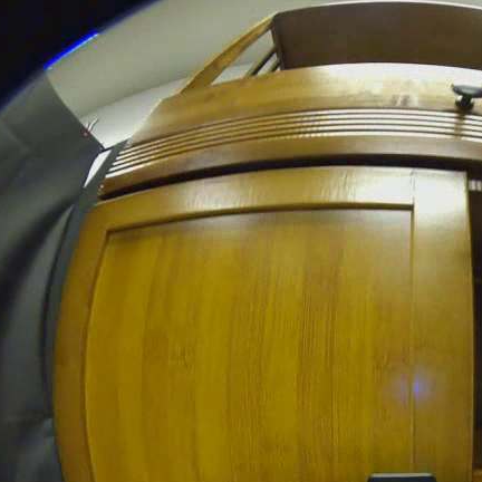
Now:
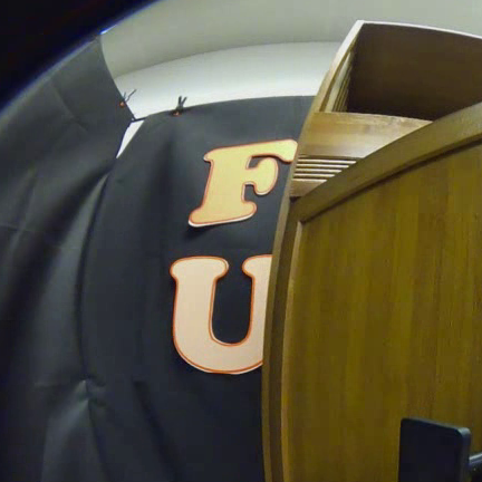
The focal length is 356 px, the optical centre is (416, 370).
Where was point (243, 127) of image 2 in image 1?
hidden
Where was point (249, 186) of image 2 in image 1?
hidden
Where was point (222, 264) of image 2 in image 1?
hidden
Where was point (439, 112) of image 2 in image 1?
hidden
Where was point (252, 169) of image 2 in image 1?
hidden
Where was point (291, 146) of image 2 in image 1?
hidden
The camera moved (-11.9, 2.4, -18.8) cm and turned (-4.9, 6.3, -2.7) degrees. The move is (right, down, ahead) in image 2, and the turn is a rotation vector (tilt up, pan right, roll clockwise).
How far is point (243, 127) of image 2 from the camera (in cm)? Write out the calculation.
Match in image 1: hidden, so can't triangulate
Depth ≈ 71.4 cm
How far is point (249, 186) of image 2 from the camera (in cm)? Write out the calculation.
Match in image 1: hidden, so can't triangulate
Depth ≈ 69.6 cm
